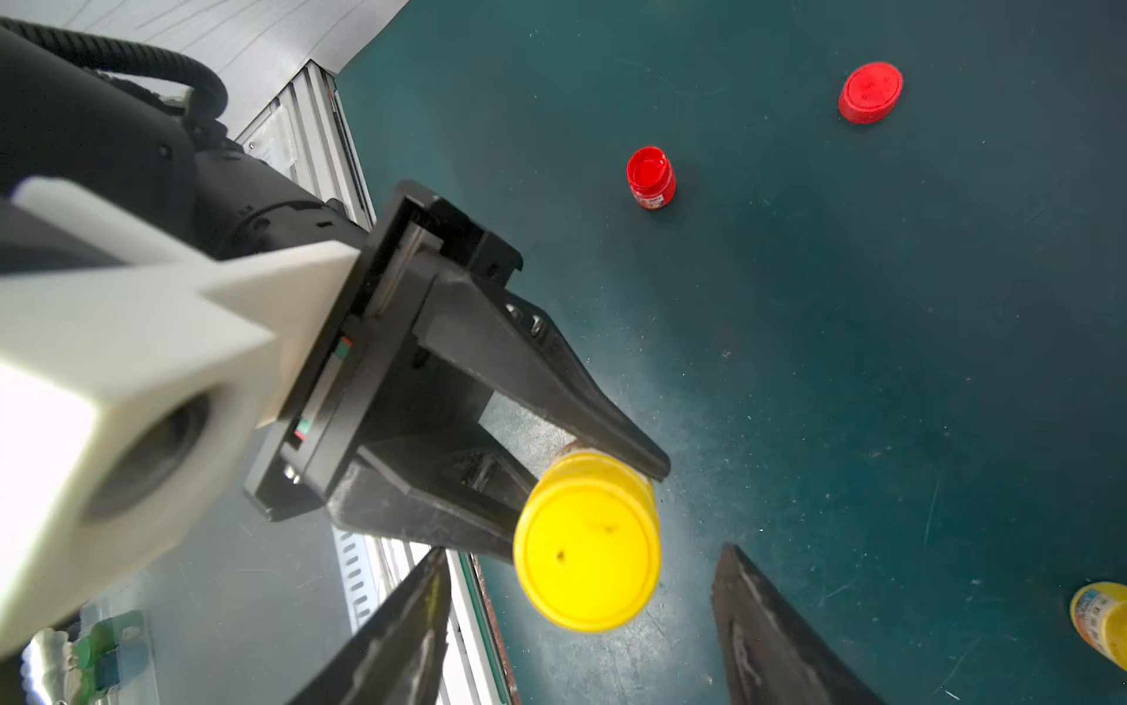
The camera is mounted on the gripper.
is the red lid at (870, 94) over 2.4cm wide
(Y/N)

Y

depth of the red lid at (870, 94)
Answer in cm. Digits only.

26.4

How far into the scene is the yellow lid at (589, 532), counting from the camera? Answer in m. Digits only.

0.092

